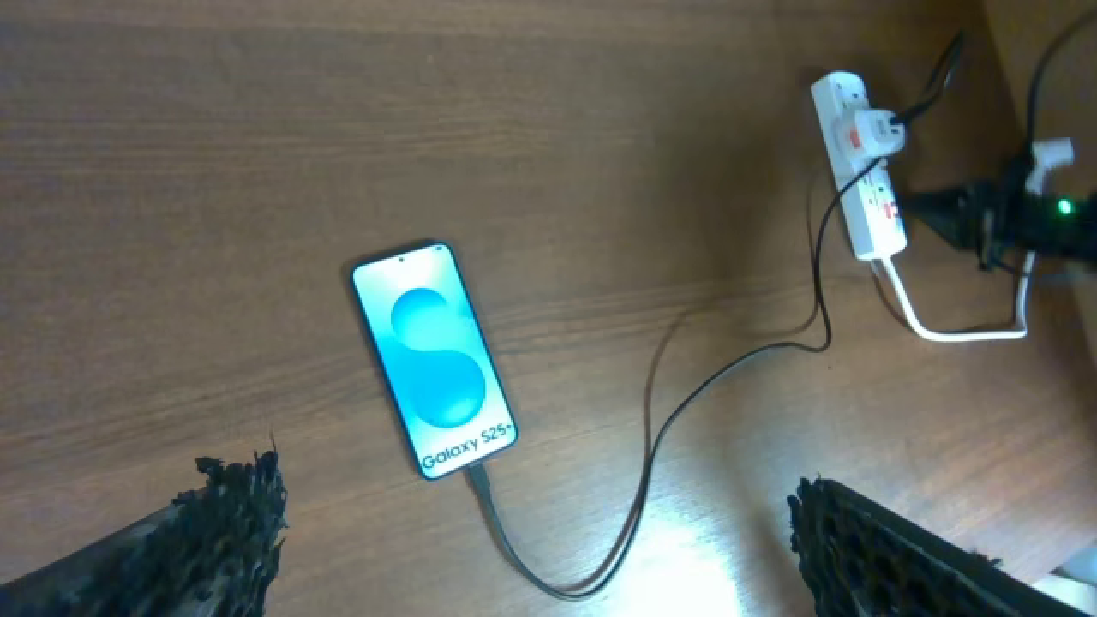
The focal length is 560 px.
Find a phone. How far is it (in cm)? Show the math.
Position in the image: (408, 288)
Edge pixels: (395, 253), (472, 461)
Apparent size = sqrt((472 - 395)^2 + (461 - 253)^2) = 222 px
Actual size ≈ 15.8 cm
Depth = focal length * actual size / apparent size = 560 * 15.8 / 222 = 39.9 cm
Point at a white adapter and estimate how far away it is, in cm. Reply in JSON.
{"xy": [863, 137], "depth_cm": 56.1}
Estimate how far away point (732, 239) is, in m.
0.538
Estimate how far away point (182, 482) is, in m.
0.332
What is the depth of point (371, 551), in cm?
36.7
